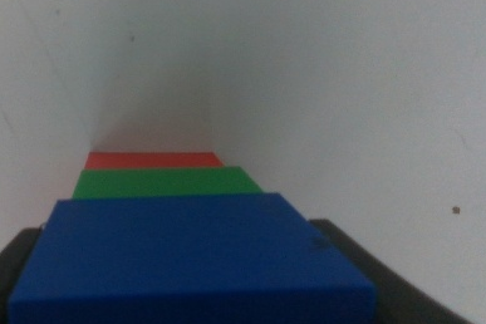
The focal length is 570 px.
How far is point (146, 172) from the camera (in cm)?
20.2
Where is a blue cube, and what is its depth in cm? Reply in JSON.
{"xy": [202, 270], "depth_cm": 9.9}
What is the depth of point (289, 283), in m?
0.095
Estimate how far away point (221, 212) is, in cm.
13.3
